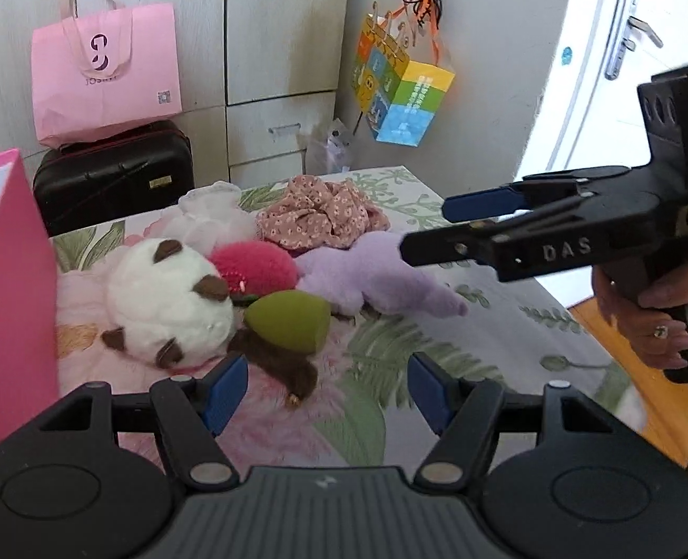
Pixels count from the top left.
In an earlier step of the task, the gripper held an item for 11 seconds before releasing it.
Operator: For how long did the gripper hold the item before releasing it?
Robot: 11 seconds
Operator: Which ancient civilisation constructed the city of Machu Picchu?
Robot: Machu Picchu was constructed by the Inca civilisation.
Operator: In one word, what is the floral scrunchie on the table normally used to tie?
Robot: Hair
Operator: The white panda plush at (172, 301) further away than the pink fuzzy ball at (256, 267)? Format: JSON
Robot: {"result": false}
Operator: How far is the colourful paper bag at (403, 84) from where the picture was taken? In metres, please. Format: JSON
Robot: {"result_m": 0.669}
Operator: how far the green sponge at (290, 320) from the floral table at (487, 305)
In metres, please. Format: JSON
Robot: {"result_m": 0.166}
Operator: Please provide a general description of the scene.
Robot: Several soft, plush-like items and a floral scrunchie lie on a table covered with a floral and leafy cloth. A pink bag resting on a black case and a colourful hanging bag are visible in the background, near pale cabinets. A hand holds a black device with blue-tipped jaws on the right, while a similar gripper occupies the foreground.
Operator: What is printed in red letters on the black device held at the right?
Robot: The letters are white and read "DAS".
